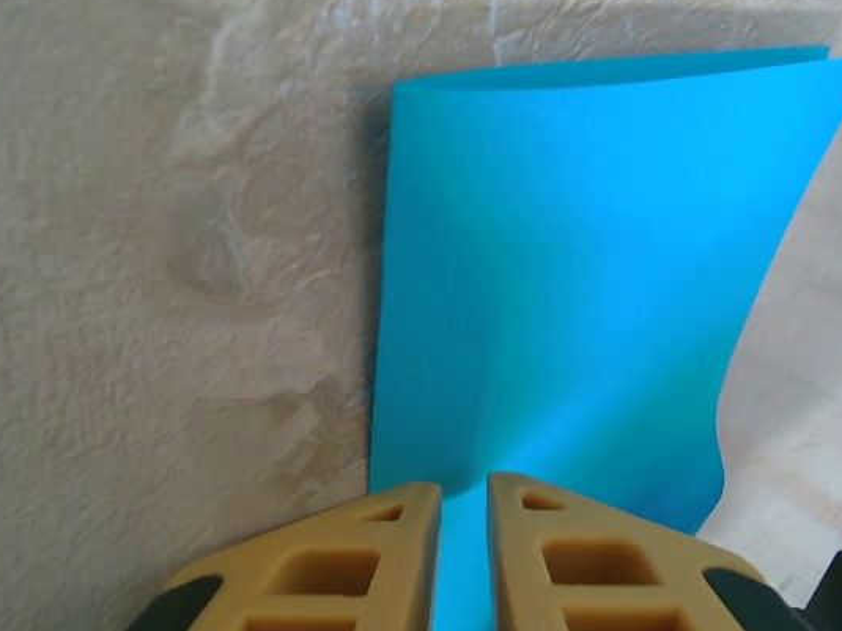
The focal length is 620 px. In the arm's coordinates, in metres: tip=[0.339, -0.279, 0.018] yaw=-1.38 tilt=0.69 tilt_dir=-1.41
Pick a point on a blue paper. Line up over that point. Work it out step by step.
Blue paper: at (590, 213)
Spot straight below the gripper: (447, 492)
Gap right in the image ≈ 0.025 m
Gap up in the image ≈ 0.041 m
Image right, in the arm's axes = (cos(yaw), sin(yaw)) = (cos(-1.38), sin(-1.38)) = (0.190, -0.982)
Image up, in the arm's axes = (-sin(yaw), cos(yaw)) = (0.982, 0.190)
Move = gap right × image right + gap up × image up = 0.025 × (0.190, -0.982) + 0.041 × (0.982, 0.190) = (0.045, -0.017) m
Target = tip + move = (0.339, -0.279) + (0.045, -0.017) = (0.384, -0.296) m
Length of the move = √(0.045² + (-0.017)²) = 0.048 m
Already lined up (within 0.02 m)? 0.048 ≥ 0.02, so no
